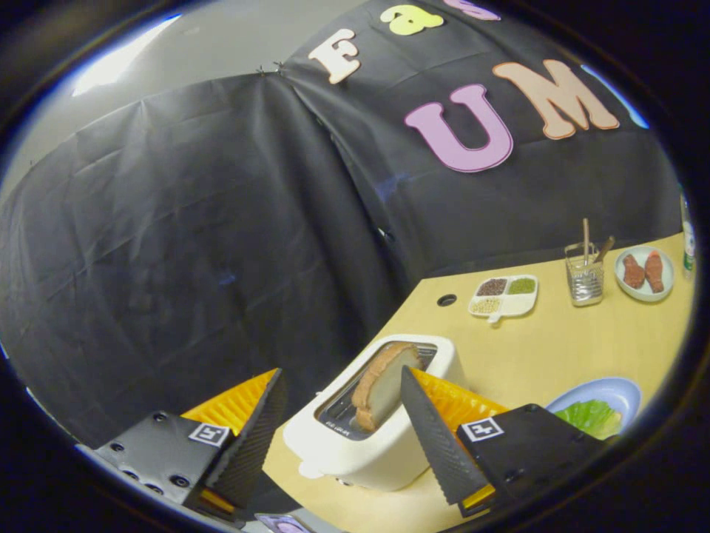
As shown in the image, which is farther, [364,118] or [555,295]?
[364,118]

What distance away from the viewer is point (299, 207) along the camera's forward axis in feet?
2.556

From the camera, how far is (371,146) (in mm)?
825

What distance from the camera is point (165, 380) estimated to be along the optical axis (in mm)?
437

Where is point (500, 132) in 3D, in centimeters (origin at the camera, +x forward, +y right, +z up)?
(51.2, 43.5, 46.3)

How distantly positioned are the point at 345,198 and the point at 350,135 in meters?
0.310

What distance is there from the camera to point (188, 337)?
1.701 ft

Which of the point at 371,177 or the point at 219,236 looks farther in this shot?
the point at 371,177

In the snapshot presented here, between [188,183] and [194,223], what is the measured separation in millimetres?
155

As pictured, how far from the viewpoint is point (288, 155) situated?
0.780m

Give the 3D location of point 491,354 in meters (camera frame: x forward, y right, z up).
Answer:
(0.362, 0.250, -0.178)

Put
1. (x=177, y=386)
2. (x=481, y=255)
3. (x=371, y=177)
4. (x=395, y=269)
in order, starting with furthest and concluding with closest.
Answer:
1. (x=395, y=269)
2. (x=371, y=177)
3. (x=481, y=255)
4. (x=177, y=386)

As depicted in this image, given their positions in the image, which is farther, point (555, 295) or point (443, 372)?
point (555, 295)

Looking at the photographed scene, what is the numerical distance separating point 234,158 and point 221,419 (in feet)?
2.760

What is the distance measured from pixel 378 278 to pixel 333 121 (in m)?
0.770

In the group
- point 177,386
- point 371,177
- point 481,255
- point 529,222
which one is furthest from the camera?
point 371,177

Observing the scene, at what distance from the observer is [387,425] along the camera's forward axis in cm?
15.9

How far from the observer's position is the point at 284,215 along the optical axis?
2.494 ft

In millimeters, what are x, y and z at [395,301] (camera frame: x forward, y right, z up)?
(992, 169, -167)

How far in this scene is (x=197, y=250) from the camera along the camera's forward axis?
57.8cm

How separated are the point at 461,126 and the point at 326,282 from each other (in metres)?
0.751

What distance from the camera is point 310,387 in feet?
2.400

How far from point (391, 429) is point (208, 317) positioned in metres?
0.606
